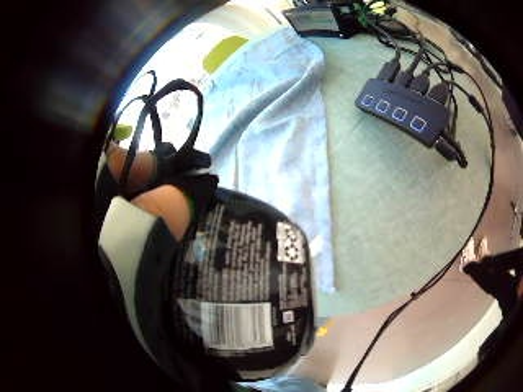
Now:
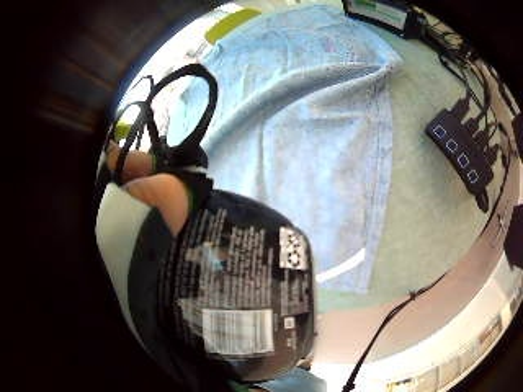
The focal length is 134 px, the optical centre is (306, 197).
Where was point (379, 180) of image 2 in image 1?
[318, 164]
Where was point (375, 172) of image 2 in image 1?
[313, 158]
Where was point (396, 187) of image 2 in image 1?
[337, 168]
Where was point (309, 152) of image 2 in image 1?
[264, 155]
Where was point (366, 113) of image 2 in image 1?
[300, 113]
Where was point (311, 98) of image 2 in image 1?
[261, 116]
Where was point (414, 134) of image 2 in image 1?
[349, 116]
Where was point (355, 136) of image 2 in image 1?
[292, 134]
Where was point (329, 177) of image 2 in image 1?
[279, 171]
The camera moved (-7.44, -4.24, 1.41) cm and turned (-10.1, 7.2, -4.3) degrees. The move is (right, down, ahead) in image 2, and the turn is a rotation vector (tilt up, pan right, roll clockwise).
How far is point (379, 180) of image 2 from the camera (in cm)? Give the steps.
Same point in image 1: (318, 164)
Lens distortion: too large to triangulate
Depth: about 12.1 cm
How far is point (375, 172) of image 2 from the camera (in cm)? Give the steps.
Same point in image 1: (313, 158)
Lens distortion: too large to triangulate
Depth: about 12.1 cm
